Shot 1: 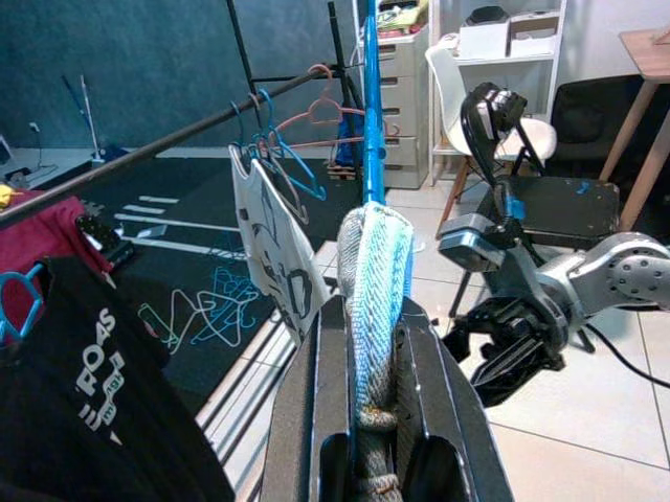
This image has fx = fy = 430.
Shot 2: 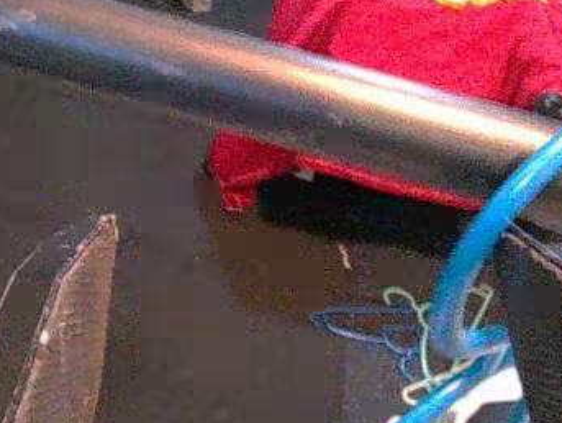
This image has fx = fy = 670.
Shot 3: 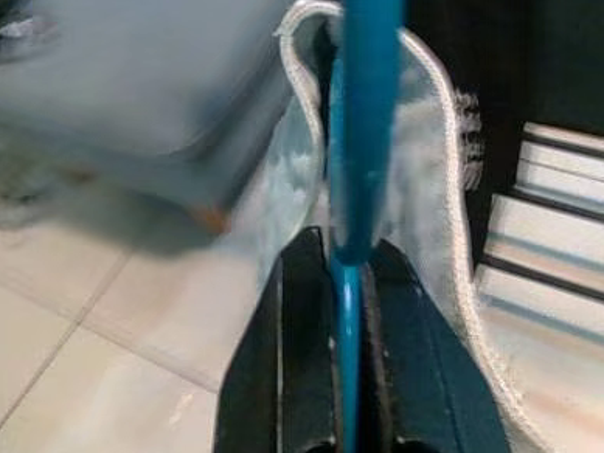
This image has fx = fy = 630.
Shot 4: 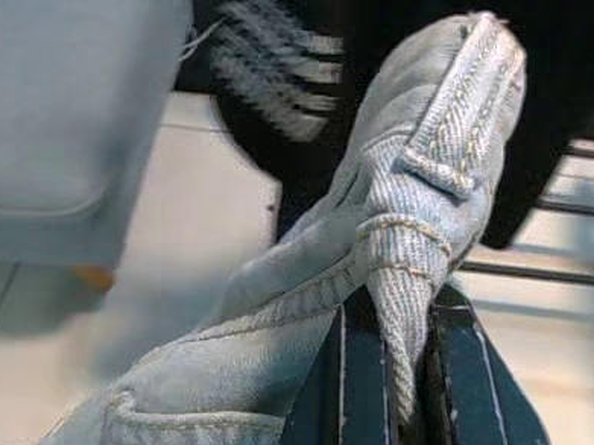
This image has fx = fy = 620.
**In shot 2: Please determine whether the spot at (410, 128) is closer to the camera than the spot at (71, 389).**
no

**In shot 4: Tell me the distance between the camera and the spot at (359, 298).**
9.0cm

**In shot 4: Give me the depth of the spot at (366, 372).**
7.6cm

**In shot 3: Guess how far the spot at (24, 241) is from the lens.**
109.0cm

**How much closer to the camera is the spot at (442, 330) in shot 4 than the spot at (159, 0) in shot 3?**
79.1cm

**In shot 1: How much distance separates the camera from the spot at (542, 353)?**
31.6cm

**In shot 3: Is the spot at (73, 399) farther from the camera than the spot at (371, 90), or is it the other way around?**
the spot at (73, 399)

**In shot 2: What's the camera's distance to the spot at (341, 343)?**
120.2cm

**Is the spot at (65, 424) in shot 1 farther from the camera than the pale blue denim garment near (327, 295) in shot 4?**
yes

